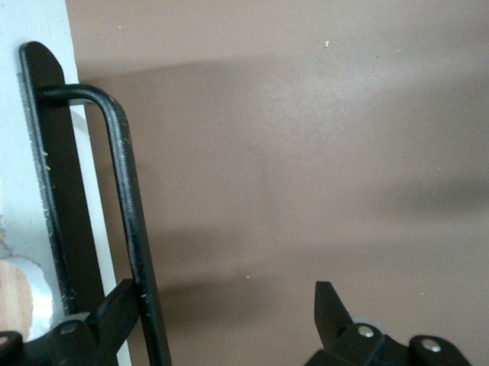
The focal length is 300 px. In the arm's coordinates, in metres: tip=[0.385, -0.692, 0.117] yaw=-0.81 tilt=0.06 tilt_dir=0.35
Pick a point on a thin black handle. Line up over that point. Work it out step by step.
Thin black handle: at (72, 94)
Where the gripper would land: (233, 245)
Error right in the picture ≈ -0.078 m
Error up in the picture ≈ 0.111 m
Picture right, in the arm's axes = (cos(yaw), sin(yaw)) = (cos(-0.81), sin(-0.81)) = (0.689, -0.724)
Picture up, in the arm's axes = (-sin(yaw), cos(yaw)) = (0.724, 0.689)
Move = error right × picture right + error up × picture up = -0.078 × (0.689, -0.724) + 0.111 × (0.724, 0.689) = (0.027, 0.133) m
New position = tip + move = (0.385, -0.692) + (0.027, 0.133) = (0.412, -0.559) m
Distance to move = √(0.027² + 0.133²) = 0.136 m
Lined up before moving (within 0.02 m)? 0.136 ≥ 0.02, so no
